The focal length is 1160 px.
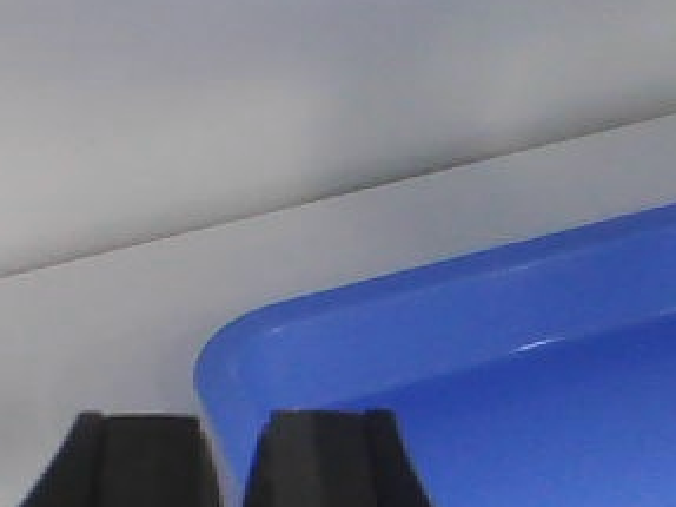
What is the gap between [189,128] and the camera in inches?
19.81

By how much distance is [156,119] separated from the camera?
496 millimetres

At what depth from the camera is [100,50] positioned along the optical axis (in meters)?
0.473

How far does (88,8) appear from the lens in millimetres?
463

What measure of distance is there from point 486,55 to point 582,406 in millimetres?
211

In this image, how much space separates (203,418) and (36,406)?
0.062 m

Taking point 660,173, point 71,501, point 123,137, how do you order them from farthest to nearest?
point 660,173, point 123,137, point 71,501

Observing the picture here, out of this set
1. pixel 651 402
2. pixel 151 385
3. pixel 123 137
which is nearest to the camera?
pixel 651 402

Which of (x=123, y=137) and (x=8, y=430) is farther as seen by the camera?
(x=123, y=137)

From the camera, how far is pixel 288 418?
114 mm

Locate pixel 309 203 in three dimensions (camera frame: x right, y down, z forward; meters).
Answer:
(-0.013, -0.023, 0.532)

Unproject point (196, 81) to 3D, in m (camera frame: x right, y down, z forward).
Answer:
(-0.061, -0.074, 0.495)

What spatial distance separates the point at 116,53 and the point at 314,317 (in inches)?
6.32

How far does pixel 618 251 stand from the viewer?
1.374 ft

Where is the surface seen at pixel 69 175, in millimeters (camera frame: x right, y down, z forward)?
(-115, -33, 492)

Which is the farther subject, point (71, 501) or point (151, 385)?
point (151, 385)

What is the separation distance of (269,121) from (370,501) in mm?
423

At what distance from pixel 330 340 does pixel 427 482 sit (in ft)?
0.195

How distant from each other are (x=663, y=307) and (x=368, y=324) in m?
0.109

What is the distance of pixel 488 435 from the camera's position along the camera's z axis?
373 millimetres

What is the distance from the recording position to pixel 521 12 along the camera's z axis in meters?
0.538

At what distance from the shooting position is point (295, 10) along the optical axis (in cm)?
49.7

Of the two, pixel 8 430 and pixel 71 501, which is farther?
pixel 8 430
